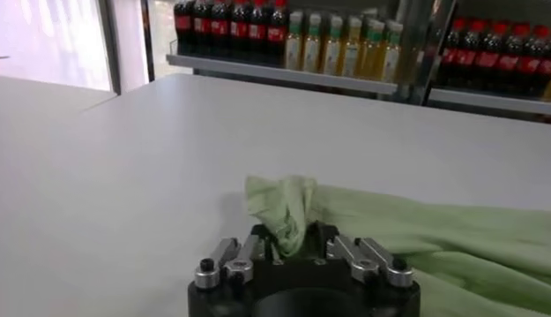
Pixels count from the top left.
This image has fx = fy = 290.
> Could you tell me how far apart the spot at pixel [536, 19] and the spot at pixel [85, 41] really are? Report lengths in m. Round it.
2.22 metres.
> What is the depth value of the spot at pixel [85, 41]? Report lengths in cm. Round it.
180 centimetres.
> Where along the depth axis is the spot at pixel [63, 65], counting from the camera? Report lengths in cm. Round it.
189 centimetres.
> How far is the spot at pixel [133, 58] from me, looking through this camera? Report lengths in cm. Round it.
182 centimetres.
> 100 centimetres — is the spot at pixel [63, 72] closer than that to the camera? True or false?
False.
